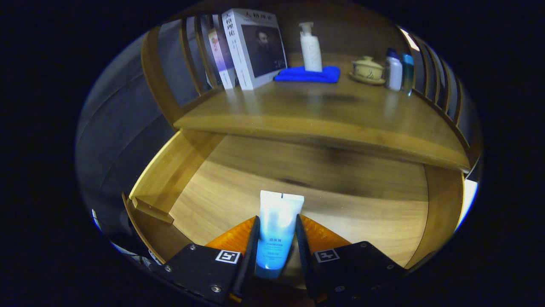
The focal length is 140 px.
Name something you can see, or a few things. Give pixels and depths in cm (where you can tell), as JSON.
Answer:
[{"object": "blue folded cloth", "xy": [309, 75], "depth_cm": 23.5}, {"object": "saucer", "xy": [368, 81], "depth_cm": 20.3}, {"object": "pulled-out wooden drawer", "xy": [238, 187], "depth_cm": 23.7}, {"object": "white pump bottle", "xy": [311, 47]}, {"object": "white-and-blue squeeze tube", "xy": [276, 232], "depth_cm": 12.7}]

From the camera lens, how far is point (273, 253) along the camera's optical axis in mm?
119

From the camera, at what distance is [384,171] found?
20.9 centimetres

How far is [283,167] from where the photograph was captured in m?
0.254

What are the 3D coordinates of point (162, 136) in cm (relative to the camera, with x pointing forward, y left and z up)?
(60.2, 66.4, 14.9)

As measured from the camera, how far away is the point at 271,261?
115mm

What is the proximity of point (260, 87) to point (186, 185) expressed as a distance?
0.291m

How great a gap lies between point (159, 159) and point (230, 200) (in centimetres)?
15.9

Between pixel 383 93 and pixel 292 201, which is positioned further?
pixel 383 93

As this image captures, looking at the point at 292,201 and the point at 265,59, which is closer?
the point at 292,201

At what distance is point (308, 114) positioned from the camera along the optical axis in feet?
0.500

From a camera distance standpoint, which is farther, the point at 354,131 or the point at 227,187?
the point at 227,187

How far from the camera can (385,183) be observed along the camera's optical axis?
19.1cm

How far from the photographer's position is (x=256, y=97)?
218 millimetres

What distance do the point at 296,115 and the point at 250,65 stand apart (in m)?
0.179

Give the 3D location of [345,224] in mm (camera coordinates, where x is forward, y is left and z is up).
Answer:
(162, -102, -109)

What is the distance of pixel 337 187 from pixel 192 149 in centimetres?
29.1

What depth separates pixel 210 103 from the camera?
246 mm
